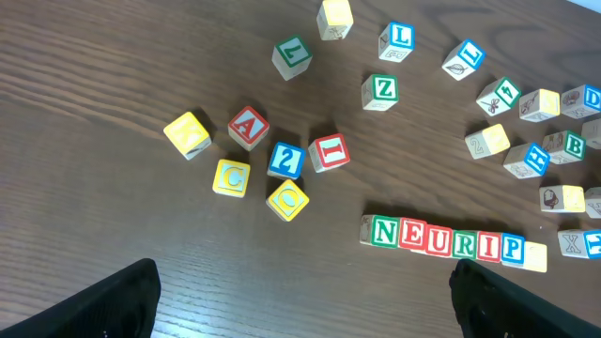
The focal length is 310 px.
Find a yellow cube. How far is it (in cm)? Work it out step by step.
Position in the image: (286, 201)
Edge pixels: (276, 213), (299, 189)
Span in pixels = √((299 - 276)² + (213 - 189)²) = 33 px
Actual span ≈ 3.2 cm
Distance = focal length · actual span / span in pixels = 310 · 3.2 / 33 = 30.1 cm
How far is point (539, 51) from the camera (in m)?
0.425
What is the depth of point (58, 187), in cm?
27.8
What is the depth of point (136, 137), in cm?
29.9
